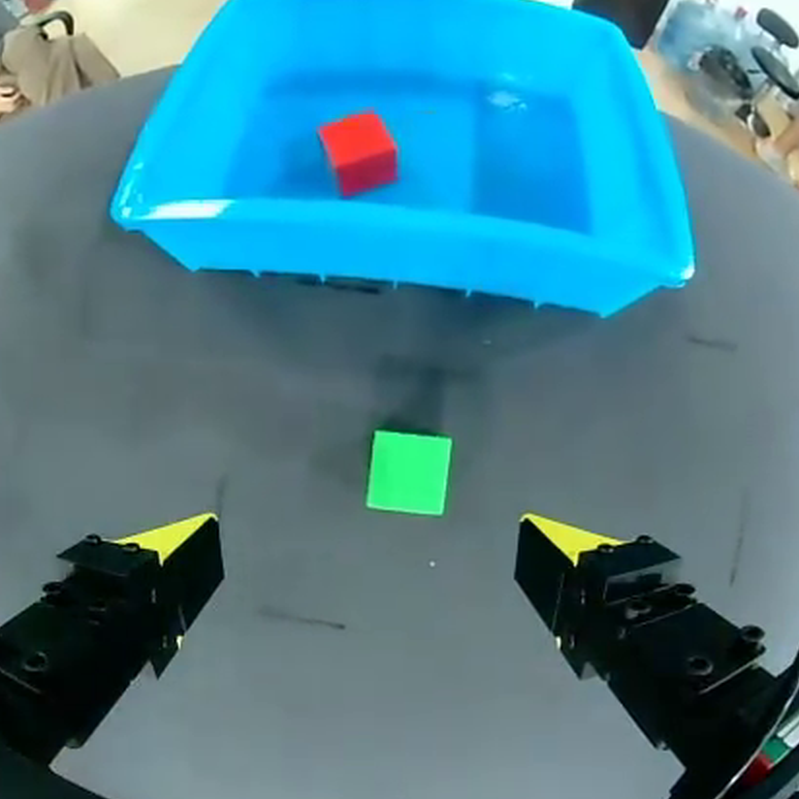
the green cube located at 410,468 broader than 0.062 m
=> No.
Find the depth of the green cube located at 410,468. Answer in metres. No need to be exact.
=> Close to 0.15 m.
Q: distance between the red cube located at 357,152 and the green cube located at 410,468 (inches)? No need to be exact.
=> Straight line: 6 in.
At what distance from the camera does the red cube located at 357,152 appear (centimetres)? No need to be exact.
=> Depth: 17 cm.
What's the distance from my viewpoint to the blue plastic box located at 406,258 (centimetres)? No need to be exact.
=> That's 16 cm.
